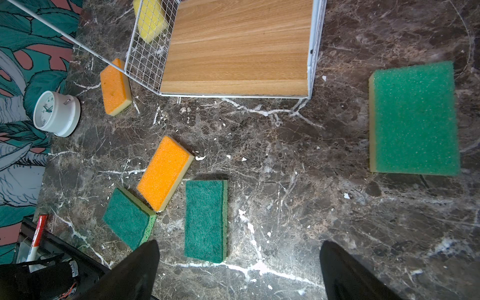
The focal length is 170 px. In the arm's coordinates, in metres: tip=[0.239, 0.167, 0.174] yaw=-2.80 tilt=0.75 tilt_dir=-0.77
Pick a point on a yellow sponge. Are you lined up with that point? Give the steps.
Yellow sponge: pixel (170, 161)
Where the gripper would land if lowered vertically: (282, 213)
Error right in the picture ≈ -0.193 m
Error up in the picture ≈ 0.077 m
Picture right, in the arm's axes = (cos(yaw), sin(yaw)) = (cos(-2.80), sin(-2.80)) = (-0.942, -0.335)
Picture up, in the arm's axes = (-sin(yaw), cos(yaw)) = (0.335, -0.942)
Move = error right × picture right + error up × picture up = -0.193 × (-0.942, -0.335) + 0.077 × (0.335, -0.942) = (0.208, -0.008) m
Goal = tip + move = (0.239, 0.167) + (0.208, -0.008) = (0.447, 0.159) m
Length of the move = √(0.208² + (-0.008)²) = 0.208 m
Lined up (within 0.02 m)? 0.208 ≥ 0.02, so no
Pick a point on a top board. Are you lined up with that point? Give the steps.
Top board: pixel (239, 50)
Where the gripper would land if lowered vertically: (282, 213)
Error right in the picture ≈ -0.059 m
Error up in the picture ≈ 0.253 m
Picture right, in the arm's axes = (cos(yaw), sin(yaw)) = (cos(-2.80), sin(-2.80)) = (-0.942, -0.335)
Picture up, in the arm's axes = (-sin(yaw), cos(yaw)) = (0.335, -0.942)
Move = error right × picture right + error up × picture up = -0.059 × (-0.942, -0.335) + 0.253 × (0.335, -0.942) = (0.140, -0.219) m
Goal = tip + move = (0.239, 0.167) + (0.140, -0.219) = (0.379, -0.052) m
Length of the move = √(0.140² + (-0.219)²) = 0.260 m
Lined up (within 0.02 m)? 0.260 ≥ 0.02, so no
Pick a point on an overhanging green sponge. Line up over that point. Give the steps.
Overhanging green sponge: pixel (129, 217)
Where the gripper would land if lowered vertically: (282, 213)
Error right in the picture ≈ -0.292 m
Error up in the picture ≈ -0.020 m
Picture right, in the arm's axes = (cos(yaw), sin(yaw)) = (cos(-2.80), sin(-2.80)) = (-0.942, -0.335)
Picture up, in the arm's axes = (-sin(yaw), cos(yaw)) = (0.335, -0.942)
Move = error right × picture right + error up × picture up = -0.292 × (-0.942, -0.335) + (-0.020) × (0.335, -0.942) = (0.268, 0.117) m
Goal = tip + move = (0.239, 0.167) + (0.268, 0.117) = (0.507, 0.284) m
Length of the move = √(0.268² + 0.117²) = 0.292 m
Already lined up (within 0.02 m)? 0.292 ≥ 0.02, so no
